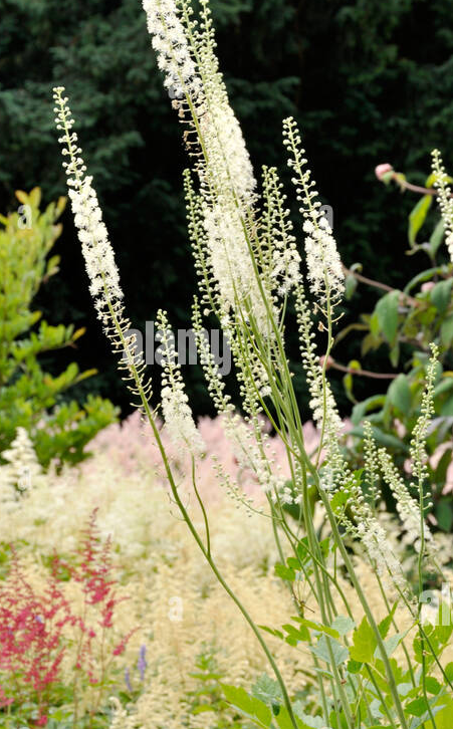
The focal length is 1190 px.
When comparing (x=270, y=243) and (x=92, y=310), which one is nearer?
(x=270, y=243)

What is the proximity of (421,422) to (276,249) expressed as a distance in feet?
1.32

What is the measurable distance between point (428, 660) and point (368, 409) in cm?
348

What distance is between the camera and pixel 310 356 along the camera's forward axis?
2.03 meters

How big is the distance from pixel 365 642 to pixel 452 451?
10.7ft

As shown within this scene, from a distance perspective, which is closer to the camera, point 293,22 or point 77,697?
point 77,697

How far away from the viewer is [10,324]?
6519 millimetres

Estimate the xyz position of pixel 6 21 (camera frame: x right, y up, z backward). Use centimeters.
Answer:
(-258, 401, -1395)

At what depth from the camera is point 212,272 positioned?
81.3 inches

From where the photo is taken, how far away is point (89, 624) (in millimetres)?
3769

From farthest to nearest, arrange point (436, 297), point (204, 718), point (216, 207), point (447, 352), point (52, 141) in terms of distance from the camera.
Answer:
point (52, 141), point (447, 352), point (436, 297), point (204, 718), point (216, 207)

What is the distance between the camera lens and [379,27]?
46.4 ft

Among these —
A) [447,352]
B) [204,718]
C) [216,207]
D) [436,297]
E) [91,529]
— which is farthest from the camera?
[447,352]

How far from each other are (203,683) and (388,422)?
1.94m

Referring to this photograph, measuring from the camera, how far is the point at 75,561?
4.40 m

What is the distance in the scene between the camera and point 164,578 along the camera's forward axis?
4.17 m

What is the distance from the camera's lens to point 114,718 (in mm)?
2885

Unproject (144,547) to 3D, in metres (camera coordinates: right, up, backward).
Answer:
(-0.37, -0.82, -5.29)

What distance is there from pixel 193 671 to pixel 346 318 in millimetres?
9134

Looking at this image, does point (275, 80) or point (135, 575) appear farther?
point (275, 80)

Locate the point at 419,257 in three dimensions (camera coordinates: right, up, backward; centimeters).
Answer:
(253, 140, -1579)

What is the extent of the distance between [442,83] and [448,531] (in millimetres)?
10116

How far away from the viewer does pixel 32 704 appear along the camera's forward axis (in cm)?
328
